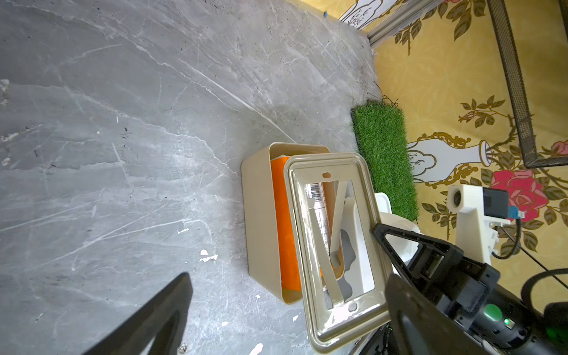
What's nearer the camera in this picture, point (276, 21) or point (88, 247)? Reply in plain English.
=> Point (88, 247) sits closer.
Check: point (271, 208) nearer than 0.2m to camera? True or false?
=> False
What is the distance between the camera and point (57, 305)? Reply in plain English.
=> Close to 0.18m.
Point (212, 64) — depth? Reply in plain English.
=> About 0.31m.
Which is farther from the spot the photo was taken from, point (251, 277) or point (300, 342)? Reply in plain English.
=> That would be point (300, 342).
